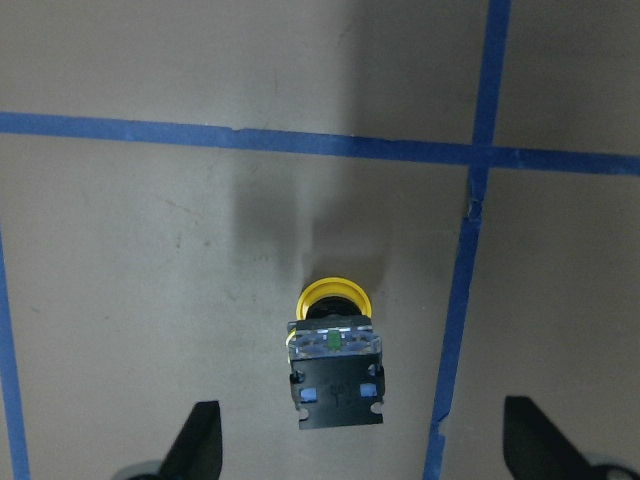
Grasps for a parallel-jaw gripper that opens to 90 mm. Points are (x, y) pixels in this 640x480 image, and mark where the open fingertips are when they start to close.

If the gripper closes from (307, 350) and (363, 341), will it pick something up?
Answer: No

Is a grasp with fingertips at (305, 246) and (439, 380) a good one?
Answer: No

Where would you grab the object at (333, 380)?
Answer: [[268, 352], [402, 339]]

